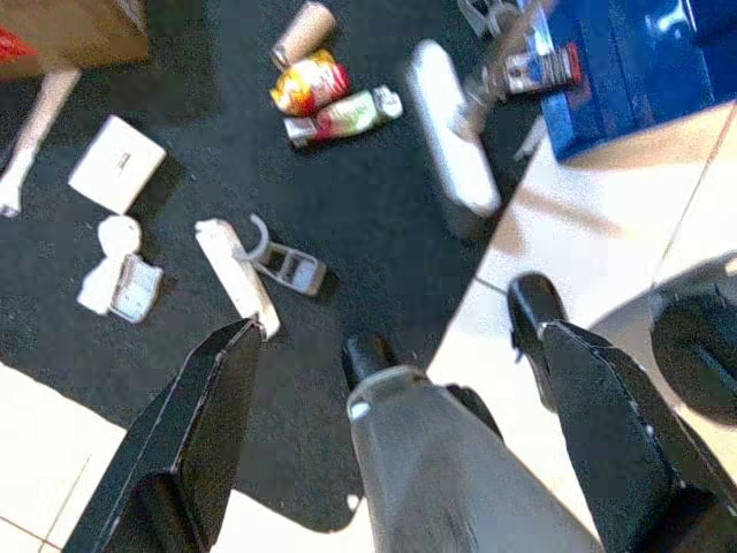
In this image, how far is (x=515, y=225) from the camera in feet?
2.108

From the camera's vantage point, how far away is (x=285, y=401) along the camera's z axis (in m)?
0.630

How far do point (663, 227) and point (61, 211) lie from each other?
83.1 cm

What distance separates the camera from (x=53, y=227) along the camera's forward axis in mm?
629

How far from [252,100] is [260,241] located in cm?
19.6

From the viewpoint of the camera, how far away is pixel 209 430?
76 millimetres

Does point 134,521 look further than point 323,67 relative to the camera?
No

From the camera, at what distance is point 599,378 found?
0.085 meters

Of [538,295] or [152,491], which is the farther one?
[538,295]

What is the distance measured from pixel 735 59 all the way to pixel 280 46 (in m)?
0.598

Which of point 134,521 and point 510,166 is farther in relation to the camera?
point 510,166

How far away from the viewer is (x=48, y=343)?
630 mm

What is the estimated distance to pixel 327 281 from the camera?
0.629 meters

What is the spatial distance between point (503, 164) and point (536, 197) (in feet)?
0.212

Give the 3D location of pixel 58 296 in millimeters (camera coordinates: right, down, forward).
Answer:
(-422, 24, 629)

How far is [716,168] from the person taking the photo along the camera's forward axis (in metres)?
0.649

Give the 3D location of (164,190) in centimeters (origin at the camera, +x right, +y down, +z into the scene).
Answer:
(-27.8, -11.9, 62.8)

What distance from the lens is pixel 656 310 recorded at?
0.316m

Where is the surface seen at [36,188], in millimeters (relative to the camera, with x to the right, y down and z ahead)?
(-454, -124, 630)

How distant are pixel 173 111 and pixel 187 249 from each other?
19.0cm

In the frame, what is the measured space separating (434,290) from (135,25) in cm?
52.0
